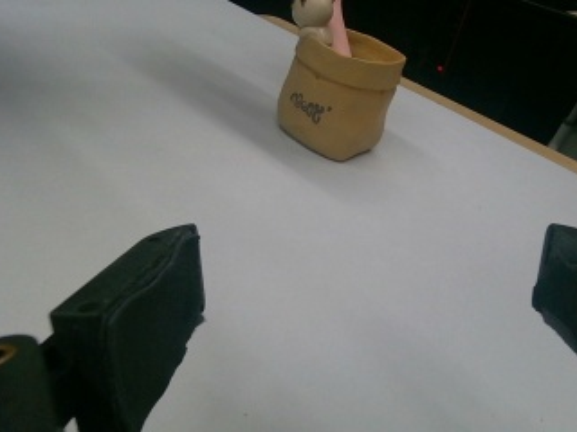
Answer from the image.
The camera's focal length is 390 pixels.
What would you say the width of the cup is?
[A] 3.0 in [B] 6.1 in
A

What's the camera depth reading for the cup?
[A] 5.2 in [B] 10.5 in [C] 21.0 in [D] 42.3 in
B

